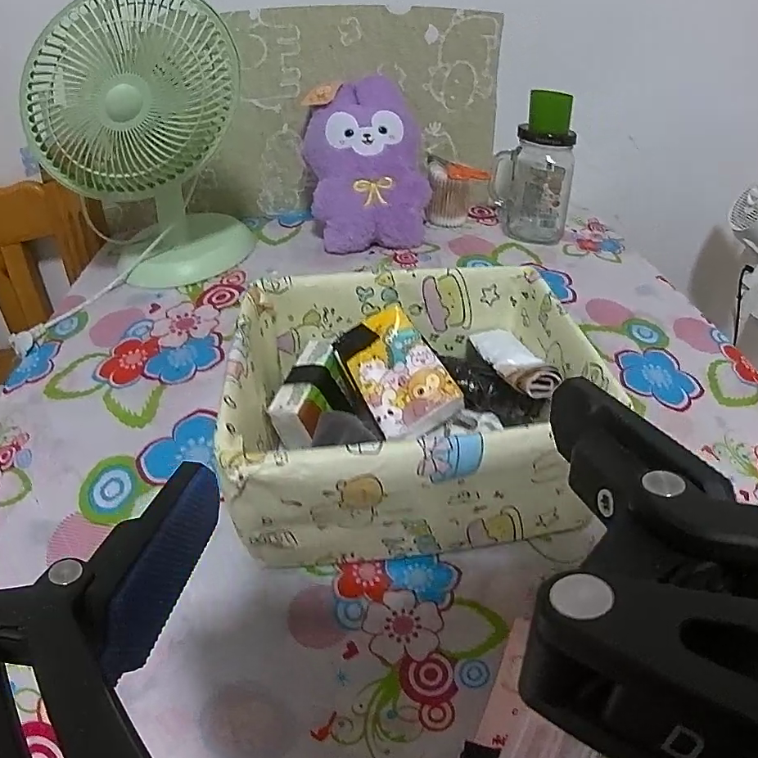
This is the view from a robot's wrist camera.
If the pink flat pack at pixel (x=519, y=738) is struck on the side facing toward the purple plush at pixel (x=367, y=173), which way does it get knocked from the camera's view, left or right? right
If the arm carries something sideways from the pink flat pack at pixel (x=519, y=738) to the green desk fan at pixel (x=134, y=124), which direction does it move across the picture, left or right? left
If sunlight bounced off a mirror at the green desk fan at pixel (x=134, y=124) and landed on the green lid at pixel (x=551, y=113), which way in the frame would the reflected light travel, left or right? right
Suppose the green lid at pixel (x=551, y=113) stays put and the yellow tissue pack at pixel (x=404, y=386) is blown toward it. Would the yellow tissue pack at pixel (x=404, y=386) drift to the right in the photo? yes
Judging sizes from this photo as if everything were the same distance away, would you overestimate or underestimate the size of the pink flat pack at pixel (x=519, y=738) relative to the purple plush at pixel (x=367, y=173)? overestimate
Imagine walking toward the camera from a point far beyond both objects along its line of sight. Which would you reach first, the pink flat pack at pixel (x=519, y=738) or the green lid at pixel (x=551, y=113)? the green lid
